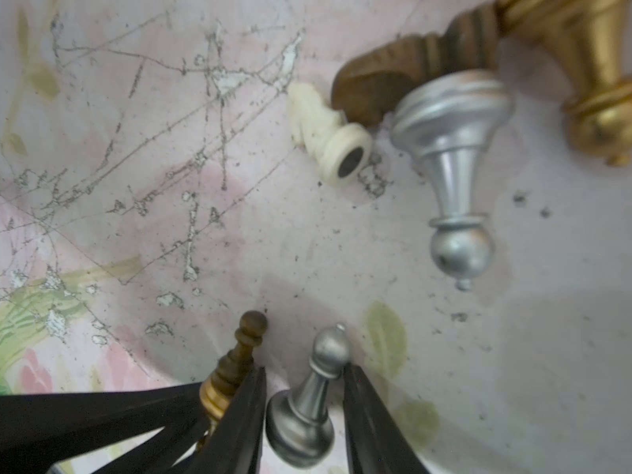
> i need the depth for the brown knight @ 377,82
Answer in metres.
0.066 metres.
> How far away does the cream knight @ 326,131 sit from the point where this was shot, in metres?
0.074 metres.
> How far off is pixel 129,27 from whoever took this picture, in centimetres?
10.8 centimetres.
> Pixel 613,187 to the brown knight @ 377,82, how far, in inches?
2.4 inches.
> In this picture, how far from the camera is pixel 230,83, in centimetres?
9.6 centimetres.
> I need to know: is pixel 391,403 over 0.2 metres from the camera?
No.
